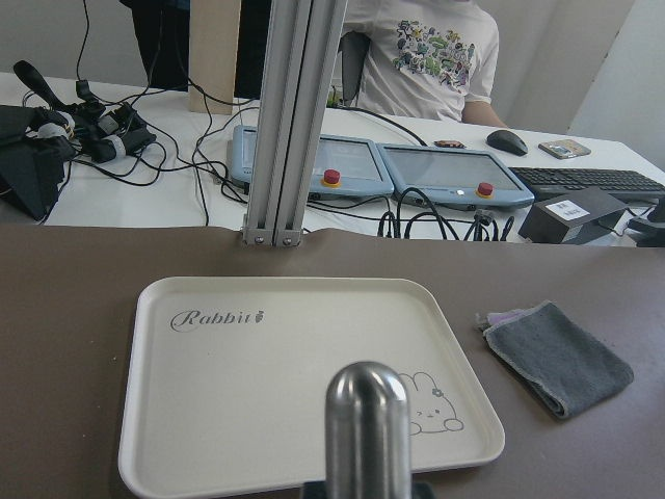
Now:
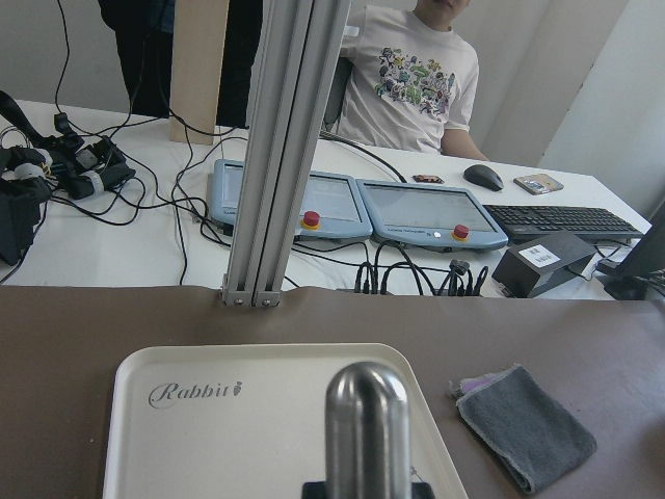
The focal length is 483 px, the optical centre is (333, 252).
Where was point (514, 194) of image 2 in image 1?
[540, 159]
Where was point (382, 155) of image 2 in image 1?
[402, 122]
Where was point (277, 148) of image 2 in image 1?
[293, 67]
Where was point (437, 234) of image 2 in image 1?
[461, 192]
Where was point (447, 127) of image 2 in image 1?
[467, 99]
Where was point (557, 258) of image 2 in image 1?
[586, 212]
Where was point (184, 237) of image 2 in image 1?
[205, 196]
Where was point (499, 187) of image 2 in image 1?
[523, 152]
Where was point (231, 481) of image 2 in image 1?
[254, 398]
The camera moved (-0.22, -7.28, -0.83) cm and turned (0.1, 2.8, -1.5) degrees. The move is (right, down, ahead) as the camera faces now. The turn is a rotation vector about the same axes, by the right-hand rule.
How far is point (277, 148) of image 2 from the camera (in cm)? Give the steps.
Same point in image 1: (293, 67)
Lens distortion: small
With the camera's turn undone = (293, 67) rotated by (-0.1, -2.8, 1.5) degrees = (274, 66)
Disparity in y = 66 - 148 = -82 px
Pixels from centre = 66 - 252 = -186 px
Depth = (focal length * move down - pixels from centre * move ahead) / disparity = (483 * (-7.28) - (-186) * (-0.83)) / (-82) = (-3516.24 - 154.38) / (-82) = -3670.62 / (-82) = 44.8 cm
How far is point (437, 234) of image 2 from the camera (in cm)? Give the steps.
Same point in image 1: (461, 192)
Lens distortion: small
With the camera's turn undone = (461, 192) rotated by (-0.1, -2.8, 1.5) degrees = (438, 197)
Disparity in y = 197 - 234 = -37 px
Pixels from centre = 197 - 252 = -55 px
Depth = (focal length * move down - pixels from centre * move ahead) / disparity = (483 * (-7.28) - (-55) * (-0.83)) / (-37) = (-3516.24 - 45.65) / (-37) = -3561.89 / (-37) = 96.3 cm
